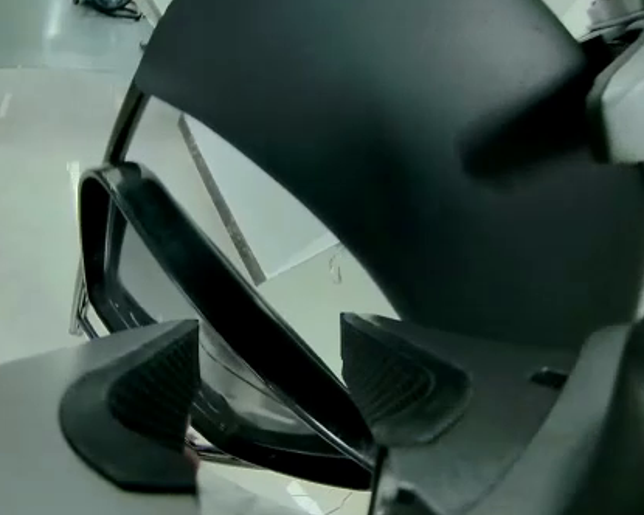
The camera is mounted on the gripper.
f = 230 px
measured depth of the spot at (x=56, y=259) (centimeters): 48
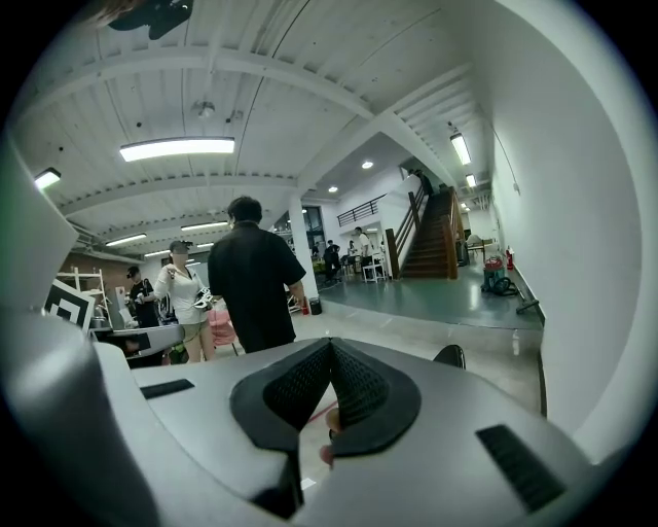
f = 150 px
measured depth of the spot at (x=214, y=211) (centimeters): 302
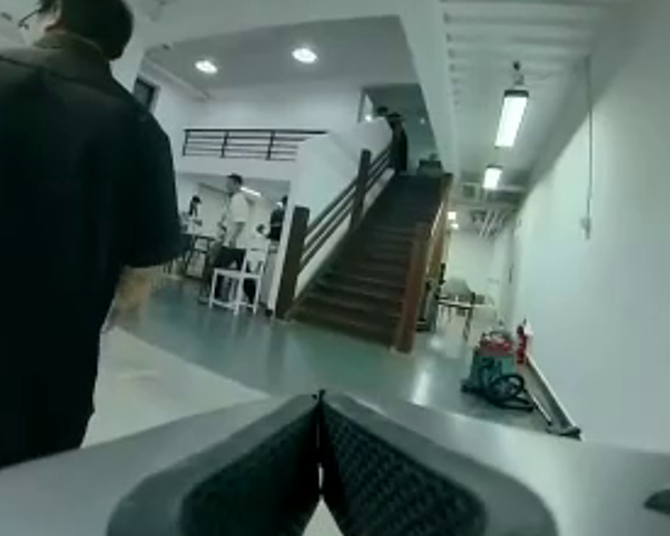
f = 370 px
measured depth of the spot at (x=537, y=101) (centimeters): 308
